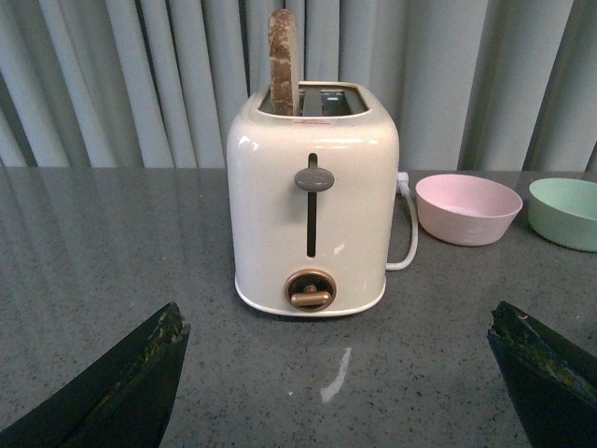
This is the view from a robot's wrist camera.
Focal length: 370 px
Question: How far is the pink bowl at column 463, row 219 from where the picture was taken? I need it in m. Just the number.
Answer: 0.389

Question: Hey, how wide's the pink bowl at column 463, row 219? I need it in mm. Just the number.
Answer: 106

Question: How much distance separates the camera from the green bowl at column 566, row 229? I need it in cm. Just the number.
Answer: 40.1

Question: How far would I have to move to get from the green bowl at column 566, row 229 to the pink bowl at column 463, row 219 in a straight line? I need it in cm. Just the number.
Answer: 12.1

